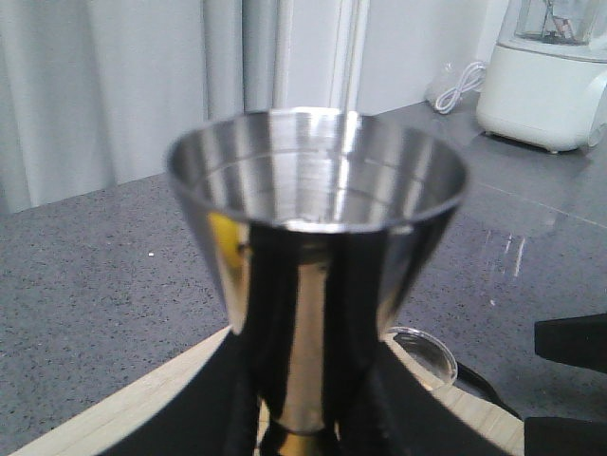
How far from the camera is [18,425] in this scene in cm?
29.6

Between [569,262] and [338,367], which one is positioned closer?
[338,367]

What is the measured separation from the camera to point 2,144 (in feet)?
1.648

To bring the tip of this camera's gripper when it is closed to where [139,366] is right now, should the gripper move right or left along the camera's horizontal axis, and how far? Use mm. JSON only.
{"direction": "left", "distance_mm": 120}

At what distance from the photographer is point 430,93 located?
3.394 ft

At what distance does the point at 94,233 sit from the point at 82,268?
62 mm

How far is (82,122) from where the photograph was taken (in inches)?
21.55

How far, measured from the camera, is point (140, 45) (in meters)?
0.564

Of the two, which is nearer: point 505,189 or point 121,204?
point 121,204

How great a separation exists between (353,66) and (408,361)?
60.3cm

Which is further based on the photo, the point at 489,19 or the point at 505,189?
the point at 489,19

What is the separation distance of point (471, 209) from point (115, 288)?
17.35 inches

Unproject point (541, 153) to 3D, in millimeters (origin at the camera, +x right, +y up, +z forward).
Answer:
(417, 97, 830)

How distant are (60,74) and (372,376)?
0.533m

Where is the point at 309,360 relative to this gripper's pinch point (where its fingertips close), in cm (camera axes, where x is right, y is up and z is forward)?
(0.1, 0.9, -4.1)

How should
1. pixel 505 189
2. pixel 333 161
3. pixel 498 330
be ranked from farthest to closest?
pixel 505 189
pixel 498 330
pixel 333 161

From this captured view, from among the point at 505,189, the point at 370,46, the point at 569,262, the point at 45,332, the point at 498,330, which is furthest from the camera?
the point at 370,46

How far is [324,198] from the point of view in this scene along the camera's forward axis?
116mm

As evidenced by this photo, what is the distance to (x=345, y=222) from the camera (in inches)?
4.59

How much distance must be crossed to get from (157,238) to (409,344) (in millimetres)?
280

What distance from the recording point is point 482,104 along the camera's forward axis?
2.849ft

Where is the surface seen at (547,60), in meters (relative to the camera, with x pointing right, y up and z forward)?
(0.396, 0.241, 0.768)

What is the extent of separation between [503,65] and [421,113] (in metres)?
0.203

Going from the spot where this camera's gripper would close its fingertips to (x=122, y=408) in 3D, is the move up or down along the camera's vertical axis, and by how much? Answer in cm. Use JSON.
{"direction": "down", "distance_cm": 9.0}

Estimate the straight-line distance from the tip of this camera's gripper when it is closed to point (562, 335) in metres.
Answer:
0.231

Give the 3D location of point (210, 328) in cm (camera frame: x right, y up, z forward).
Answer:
(-7.7, -9.8, 38.5)

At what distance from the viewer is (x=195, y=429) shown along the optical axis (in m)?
0.065
